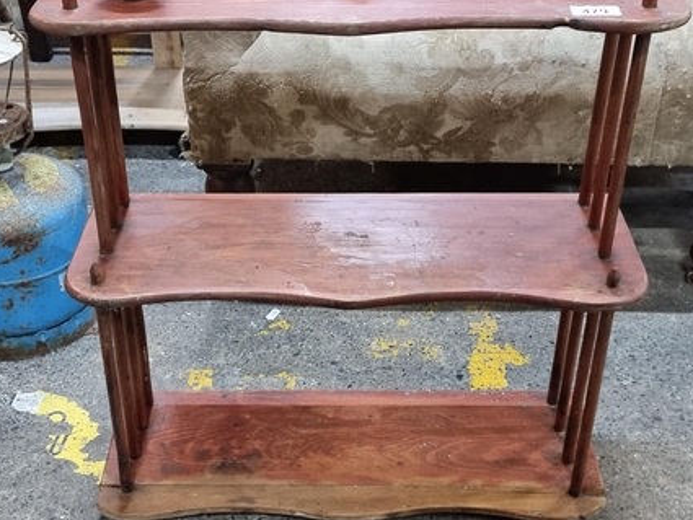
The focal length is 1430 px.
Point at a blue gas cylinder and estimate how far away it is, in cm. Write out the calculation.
Location: (10, 256)
Edge pixels: (15, 158), (15, 357)
Size in the image = 357 - 158 = 199 px
Real size ≈ 24.0 cm
Depth = focal length * real size / size in the image = 1430 * 24.0 / 199 = 172.5 cm
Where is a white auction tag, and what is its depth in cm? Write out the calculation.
Location: (595, 10)
Edge pixels: (569, 8), (622, 12)
Size in the image = sqrt((622 - 569)^2 + (12 - 8)^2) = 53 px
Real size ≈ 4.7 cm
Depth = focal length * real size / size in the image = 1430 * 4.7 / 53 = 126.8 cm
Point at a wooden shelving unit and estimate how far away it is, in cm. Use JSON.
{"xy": [366, 232], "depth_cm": 150.8}
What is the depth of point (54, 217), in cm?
171.7
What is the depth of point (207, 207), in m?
1.54
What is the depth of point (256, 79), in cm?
175.6
